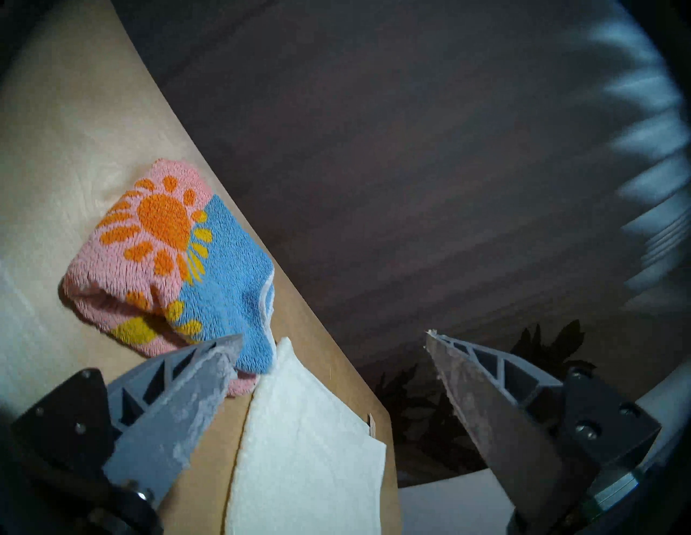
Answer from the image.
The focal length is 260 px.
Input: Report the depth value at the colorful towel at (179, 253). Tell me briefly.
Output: About 17.3cm.
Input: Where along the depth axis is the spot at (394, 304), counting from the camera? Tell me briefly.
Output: It's 113.2cm away.
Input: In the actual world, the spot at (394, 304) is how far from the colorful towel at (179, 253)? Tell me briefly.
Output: approx 103.4cm
